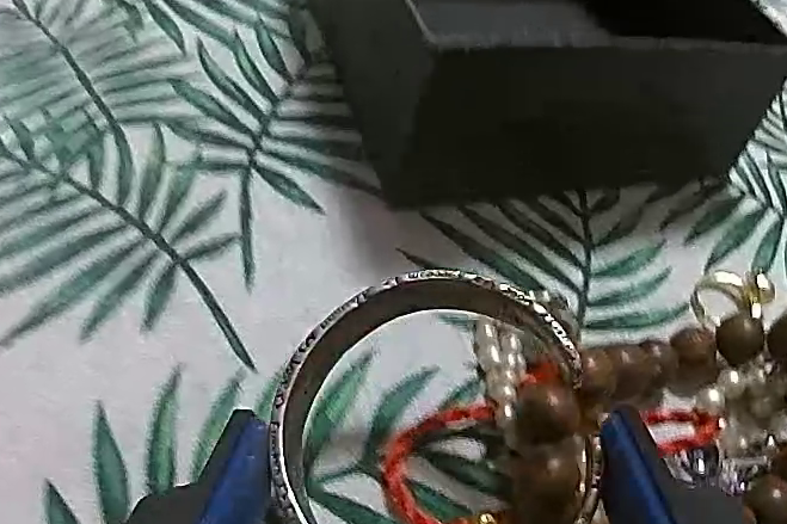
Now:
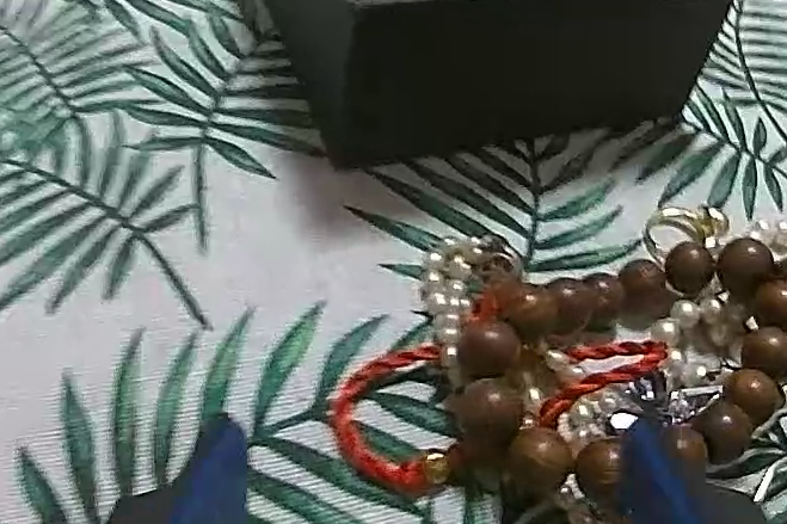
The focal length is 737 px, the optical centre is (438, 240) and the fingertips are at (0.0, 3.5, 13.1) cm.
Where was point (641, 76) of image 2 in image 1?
[698, 136]
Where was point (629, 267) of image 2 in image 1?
[682, 335]
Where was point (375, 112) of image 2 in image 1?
[433, 152]
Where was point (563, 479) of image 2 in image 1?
out of view
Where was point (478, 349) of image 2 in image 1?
[538, 413]
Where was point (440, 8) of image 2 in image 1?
[514, 53]
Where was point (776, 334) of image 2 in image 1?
out of view
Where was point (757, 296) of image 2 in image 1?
out of view
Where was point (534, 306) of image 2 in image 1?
[594, 371]
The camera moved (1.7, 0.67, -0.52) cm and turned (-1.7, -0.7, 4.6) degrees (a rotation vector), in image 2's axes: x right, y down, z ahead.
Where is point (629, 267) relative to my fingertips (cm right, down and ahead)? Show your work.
Match in image 1: (682, 335)
Lens distortion: too large to triangulate
Depth ≈ 18.4 cm
Right of the camera = (x - centre x) * depth / focal length = (629 - 438) * 18.4 / 737 = 4.8 cm
Down from the camera = (y - centre y) * depth / focal length = (267 - 240) * 18.4 / 737 = 0.7 cm
From the fingertips = (right, down, depth) - fingertips = (4.8, 0.7, 18.4) - (0.0, 3.5, 13.1) = (4.8, -2.8, 5.3) cm
Between the fingers? no
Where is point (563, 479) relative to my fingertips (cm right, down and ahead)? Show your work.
Match in image 1: out of view, so can't triangulate
Depth ≈ 14.5 cm
Right of the camera ≈ 2.6 cm
Down from the camera ≈ 4.9 cm
From the fingertips = (right, down, depth) - fingertips = (2.6, 4.9, 14.5) - (0.0, 3.5, 13.1) = (2.6, 1.4, 1.4) cm
Between the fingers? maybe
